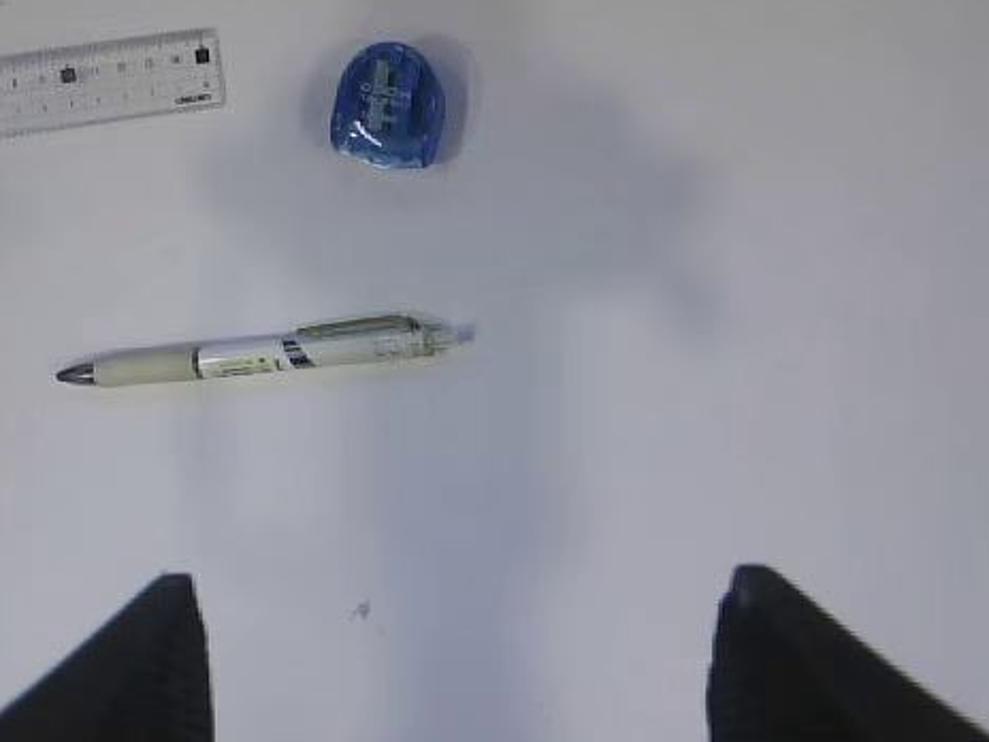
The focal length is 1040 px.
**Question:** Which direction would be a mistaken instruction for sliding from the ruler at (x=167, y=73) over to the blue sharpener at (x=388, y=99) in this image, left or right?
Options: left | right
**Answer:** left

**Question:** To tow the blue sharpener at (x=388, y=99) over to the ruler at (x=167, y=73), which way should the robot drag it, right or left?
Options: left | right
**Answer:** left

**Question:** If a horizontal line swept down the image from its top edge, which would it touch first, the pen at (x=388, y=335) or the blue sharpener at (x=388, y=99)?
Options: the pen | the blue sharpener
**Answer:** the blue sharpener

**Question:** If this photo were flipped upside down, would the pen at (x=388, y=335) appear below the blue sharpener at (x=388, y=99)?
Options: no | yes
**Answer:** no

